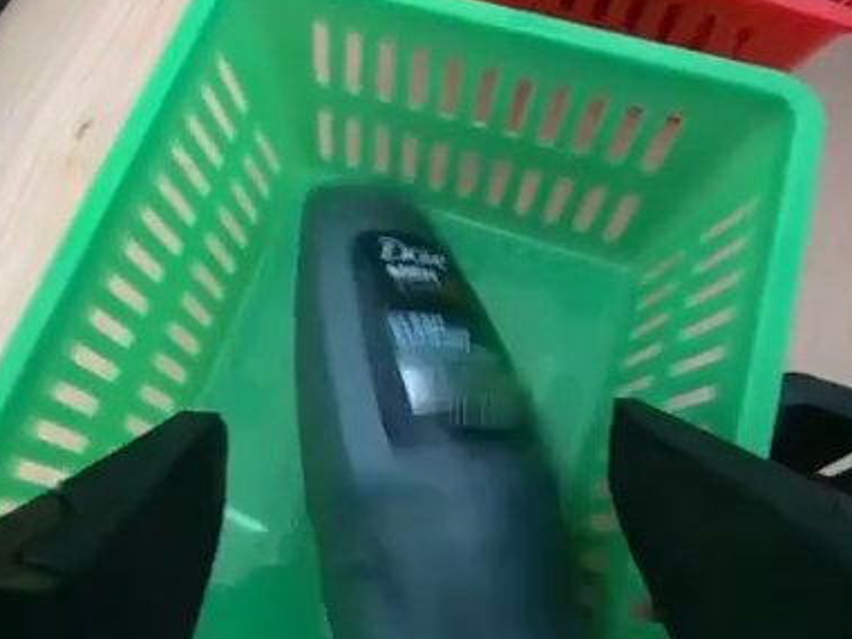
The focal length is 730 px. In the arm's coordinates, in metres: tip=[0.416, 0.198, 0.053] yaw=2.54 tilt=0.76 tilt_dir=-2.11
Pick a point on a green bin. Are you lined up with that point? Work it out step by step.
Green bin: pixel (186, 224)
Going straight down, the gripper lands at: (414, 429)
Error right in the image ≈ -0.044 m
Error up in the image ≈ 0.046 m
Image right, in the arm's axes = (cos(yaw), sin(yaw)) = (cos(2.54), sin(2.54)) = (-0.824, 0.566)
Image up, in the arm's axes = (-sin(yaw), cos(yaw)) = (-0.566, -0.824)
Move = error right × image right + error up × image up = -0.044 × (-0.824, 0.566) + 0.046 × (-0.566, -0.824) = (0.010, -0.063) m
New position = tip + move = (0.416, 0.198) + (0.010, -0.063) = (0.426, 0.135) m
Distance to move = √(0.010² + (-0.063)²) = 0.064 m
Lined up (within 0.02 m)? 0.064 ≥ 0.02, so no
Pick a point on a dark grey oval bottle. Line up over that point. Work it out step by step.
Dark grey oval bottle: pixel (399, 325)
Going straight down, the gripper lands at: (414, 429)
Error right in the image ≈ -0.002 m
Error up in the image ≈ 0.018 m
Image right, in the arm's axes = (cos(yaw), sin(yaw)) = (cos(2.54), sin(2.54)) = (-0.824, 0.566)
Image up, in the arm's axes = (-sin(yaw), cos(yaw)) = (-0.566, -0.824)
Move = error right × image right + error up × image up = -0.002 × (-0.824, 0.566) + 0.018 × (-0.566, -0.824) = (-0.009, -0.016) m
New position = tip + move = (0.416, 0.198) + (-0.009, -0.016) = (0.407, 0.182) m
Distance to move = √((-0.009)² + (-0.016)²) = 0.018 m
Lined up to begin with (within 0.02 m)? 0.018 < 0.02, so yes
